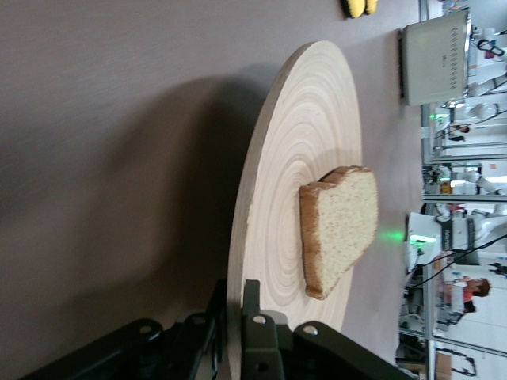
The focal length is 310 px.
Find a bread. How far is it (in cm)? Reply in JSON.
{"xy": [338, 207], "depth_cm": 29.1}
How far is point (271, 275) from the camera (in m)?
0.233
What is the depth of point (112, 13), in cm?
15.1
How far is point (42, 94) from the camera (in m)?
0.126
